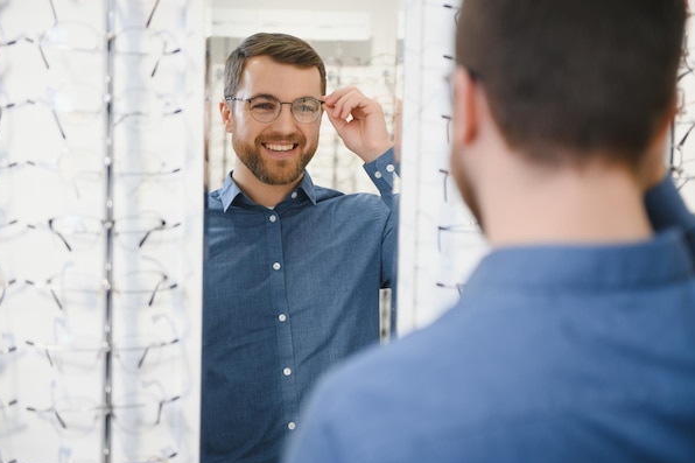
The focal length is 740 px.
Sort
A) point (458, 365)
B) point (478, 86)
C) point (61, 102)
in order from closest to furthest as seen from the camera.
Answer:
point (458, 365) → point (478, 86) → point (61, 102)

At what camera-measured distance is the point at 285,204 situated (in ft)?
3.67

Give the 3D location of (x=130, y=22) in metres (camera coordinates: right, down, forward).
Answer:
(-0.29, -0.28, 0.99)

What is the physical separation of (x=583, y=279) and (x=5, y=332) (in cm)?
84

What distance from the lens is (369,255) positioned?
112cm

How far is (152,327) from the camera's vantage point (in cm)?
102

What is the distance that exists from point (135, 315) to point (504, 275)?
0.69 metres

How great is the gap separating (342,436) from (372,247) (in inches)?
27.9

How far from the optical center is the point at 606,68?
1.45 ft

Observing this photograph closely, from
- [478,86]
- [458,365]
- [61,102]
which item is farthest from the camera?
[61,102]

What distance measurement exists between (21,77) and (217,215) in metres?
0.32

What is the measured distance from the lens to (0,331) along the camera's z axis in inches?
39.7

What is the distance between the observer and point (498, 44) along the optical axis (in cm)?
47

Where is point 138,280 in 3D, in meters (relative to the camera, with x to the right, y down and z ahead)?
(-0.29, 0.07, 1.01)

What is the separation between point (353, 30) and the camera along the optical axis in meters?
1.03

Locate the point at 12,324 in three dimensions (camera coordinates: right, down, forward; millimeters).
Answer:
(-457, 127, 1008)

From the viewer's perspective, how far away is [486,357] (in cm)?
41

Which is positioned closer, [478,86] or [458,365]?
[458,365]

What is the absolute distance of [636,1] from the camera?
18.0 inches

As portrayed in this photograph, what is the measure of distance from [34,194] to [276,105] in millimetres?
356

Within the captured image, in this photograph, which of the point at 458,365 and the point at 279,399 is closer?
the point at 458,365

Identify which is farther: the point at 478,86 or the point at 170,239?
the point at 170,239

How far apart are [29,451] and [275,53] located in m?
0.65
